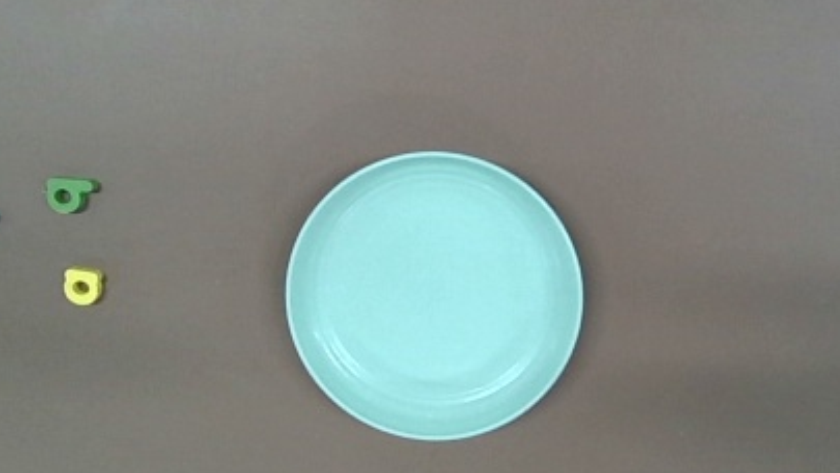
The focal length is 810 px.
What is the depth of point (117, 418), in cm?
58.6
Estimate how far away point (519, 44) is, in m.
0.529
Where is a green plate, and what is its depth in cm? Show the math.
Location: (434, 295)
Opposite edges: (285, 296), (583, 296)
Span in pixels = 583 - 285 = 298 px
Physical span ~ 19.9 cm
Depth = focal length * physical span / span in pixels = 810 * 19.9 / 298 = 54.1 cm
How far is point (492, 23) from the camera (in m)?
0.528
